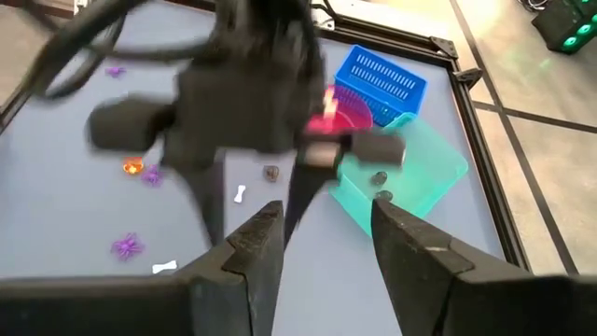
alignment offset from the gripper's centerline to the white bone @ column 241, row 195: Left by 3 in and down by 5 in
